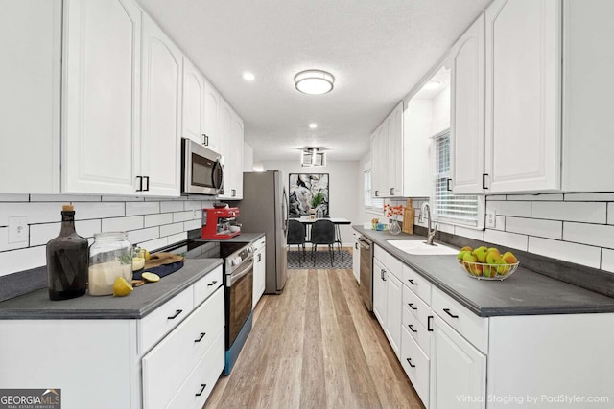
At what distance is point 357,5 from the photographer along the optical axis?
1534 millimetres

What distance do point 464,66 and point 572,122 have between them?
0.86 m

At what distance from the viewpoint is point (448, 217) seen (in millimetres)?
2553

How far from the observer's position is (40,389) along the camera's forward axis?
40.1 inches

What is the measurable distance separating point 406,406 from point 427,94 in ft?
8.75

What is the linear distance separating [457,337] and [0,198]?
81.3 inches

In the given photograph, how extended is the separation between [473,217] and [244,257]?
6.33 ft

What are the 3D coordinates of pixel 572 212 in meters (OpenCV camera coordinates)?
(1.29, 0.04, 1.31)

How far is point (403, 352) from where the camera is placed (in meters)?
1.98

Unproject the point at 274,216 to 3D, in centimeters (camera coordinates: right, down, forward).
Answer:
(-44, 17, 370)

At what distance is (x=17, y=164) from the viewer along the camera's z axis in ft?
3.21

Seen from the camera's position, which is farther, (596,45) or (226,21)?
(226,21)

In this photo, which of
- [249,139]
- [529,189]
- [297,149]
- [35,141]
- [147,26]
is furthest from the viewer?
[297,149]

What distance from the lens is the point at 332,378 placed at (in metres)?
2.00

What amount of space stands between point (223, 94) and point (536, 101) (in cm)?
261

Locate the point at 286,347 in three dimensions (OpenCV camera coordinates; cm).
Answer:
(-19, 128, 243)

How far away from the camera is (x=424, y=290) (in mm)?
1612

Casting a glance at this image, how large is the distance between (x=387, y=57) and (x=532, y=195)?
1.39 meters

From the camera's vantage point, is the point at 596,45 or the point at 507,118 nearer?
the point at 596,45

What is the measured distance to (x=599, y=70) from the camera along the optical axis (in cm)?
104

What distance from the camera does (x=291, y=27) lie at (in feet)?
5.71

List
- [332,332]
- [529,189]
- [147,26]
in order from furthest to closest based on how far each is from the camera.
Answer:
[332,332]
[147,26]
[529,189]

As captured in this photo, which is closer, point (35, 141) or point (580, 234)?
point (35, 141)
